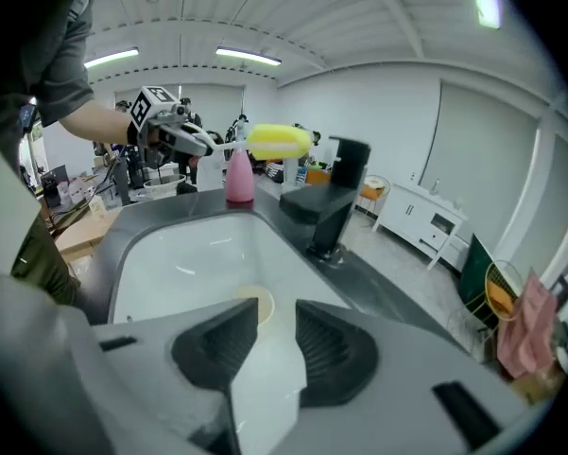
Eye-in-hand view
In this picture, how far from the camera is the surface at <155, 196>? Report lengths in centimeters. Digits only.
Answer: 155.6
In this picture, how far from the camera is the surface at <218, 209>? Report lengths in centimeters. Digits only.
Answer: 35.0
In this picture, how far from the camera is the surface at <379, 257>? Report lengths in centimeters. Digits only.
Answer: 149.7
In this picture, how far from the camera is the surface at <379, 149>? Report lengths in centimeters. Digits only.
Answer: 200.4
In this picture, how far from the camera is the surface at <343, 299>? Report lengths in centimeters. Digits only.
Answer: 18.4
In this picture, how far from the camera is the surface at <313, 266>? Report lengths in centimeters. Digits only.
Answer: 22.4
